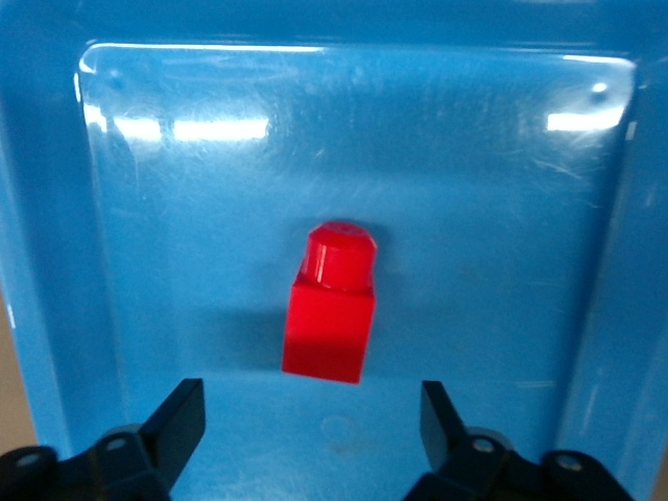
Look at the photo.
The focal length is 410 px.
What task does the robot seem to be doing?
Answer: Picking up a block from a tray
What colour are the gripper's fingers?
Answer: Black
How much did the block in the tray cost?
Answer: The photo doesn't show what the block cost, so I can't tell.
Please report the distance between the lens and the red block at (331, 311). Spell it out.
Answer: fourteen centimetres
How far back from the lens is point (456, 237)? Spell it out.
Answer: seventeen centimetres
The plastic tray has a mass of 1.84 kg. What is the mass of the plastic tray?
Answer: 1.84 kg
